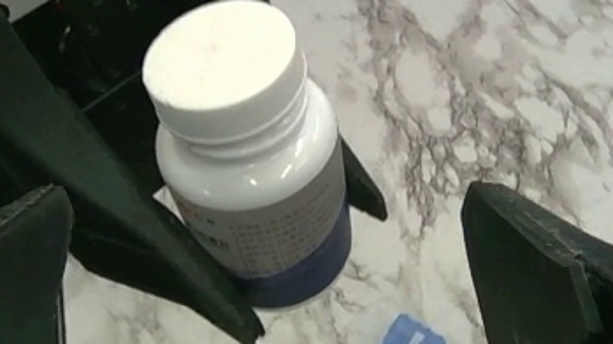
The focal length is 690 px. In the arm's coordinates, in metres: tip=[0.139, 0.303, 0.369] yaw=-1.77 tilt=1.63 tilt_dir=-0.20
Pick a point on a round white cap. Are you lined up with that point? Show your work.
Round white cap: at (227, 65)
Going straight down, the gripper lands at: (250, 336)
Gap right in the image ~ -0.010 m
Gap up in the image ~ 0.032 m
Image right, in the arm's axes = (cos(yaw), sin(yaw)) = (cos(-1.77), sin(-1.77)) = (-0.198, -0.980)
Image up, in the arm's axes = (-sin(yaw), cos(yaw)) = (0.980, -0.198)
Move = gap right * image right + gap up * image up = -0.010 * (-0.198, -0.980) + 0.032 * (0.980, -0.198) = (0.033, 0.003) m
Goal = tip + move = (0.139, 0.303) + (0.033, 0.003) = (0.172, 0.306) m
Length of the move = sqrt(0.033**2 + 0.003**2) = 0.033 m
Lined up (within 0.02 m)? 0.033 >= 0.02, so no
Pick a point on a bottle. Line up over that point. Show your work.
Bottle: at (246, 143)
Going straight down, the gripper lands at: (250, 336)
Gap right in the image ~ -0.005 m
Gap up in the image ~ 0.019 m
Image right, in the arm's axes = (cos(yaw), sin(yaw)) = (cos(-1.77), sin(-1.77)) = (-0.198, -0.980)
Image up, in the arm's axes = (-sin(yaw), cos(yaw)) = (0.980, -0.198)
Move = gap right * image right + gap up * image up = -0.005 * (-0.198, -0.980) + 0.019 * (0.980, -0.198) = (0.020, 0.001) m
Goal = tip + move = (0.139, 0.303) + (0.020, 0.001) = (0.159, 0.304) m
Length of the move = sqrt(0.020**2 + 0.001**2) = 0.02002 m
Lined up before the move (within 0.02 m)? 0.02002 >= 0.02, so no
